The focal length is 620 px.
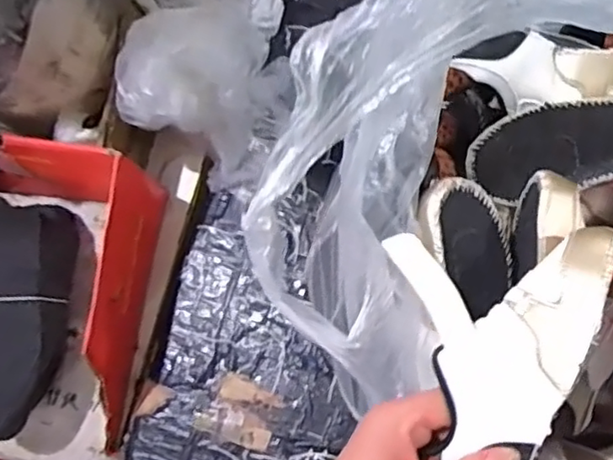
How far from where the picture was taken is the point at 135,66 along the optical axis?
0.619 meters

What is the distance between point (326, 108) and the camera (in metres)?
0.335

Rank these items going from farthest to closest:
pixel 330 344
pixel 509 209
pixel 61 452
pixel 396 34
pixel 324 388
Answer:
pixel 61 452, pixel 324 388, pixel 509 209, pixel 330 344, pixel 396 34

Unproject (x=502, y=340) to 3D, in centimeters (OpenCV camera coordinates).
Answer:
(11.5, 6.5, 34.9)

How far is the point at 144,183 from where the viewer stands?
0.681 metres

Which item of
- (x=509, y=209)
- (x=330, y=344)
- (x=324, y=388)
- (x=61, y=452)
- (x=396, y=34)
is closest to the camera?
(x=396, y=34)

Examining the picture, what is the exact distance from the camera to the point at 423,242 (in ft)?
1.324

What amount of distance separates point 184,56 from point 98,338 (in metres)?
0.271

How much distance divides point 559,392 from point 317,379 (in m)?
0.335

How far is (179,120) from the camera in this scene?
2.126 feet

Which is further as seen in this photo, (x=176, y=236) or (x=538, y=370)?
(x=176, y=236)

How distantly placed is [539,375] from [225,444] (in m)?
0.380

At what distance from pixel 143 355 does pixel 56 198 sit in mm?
212

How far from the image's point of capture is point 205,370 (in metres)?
0.654

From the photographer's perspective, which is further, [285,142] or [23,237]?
[23,237]

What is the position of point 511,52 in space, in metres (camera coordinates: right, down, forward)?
(0.148, -0.127, 0.441)

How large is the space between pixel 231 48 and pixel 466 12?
36.8 centimetres

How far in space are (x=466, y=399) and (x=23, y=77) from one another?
19.51 inches

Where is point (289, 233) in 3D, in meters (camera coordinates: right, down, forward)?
(-0.015, 0.006, 0.672)

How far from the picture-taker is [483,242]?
1.359ft

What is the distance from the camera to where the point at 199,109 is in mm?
653

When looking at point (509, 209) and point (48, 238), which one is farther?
point (48, 238)

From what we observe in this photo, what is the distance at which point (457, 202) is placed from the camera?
402 mm
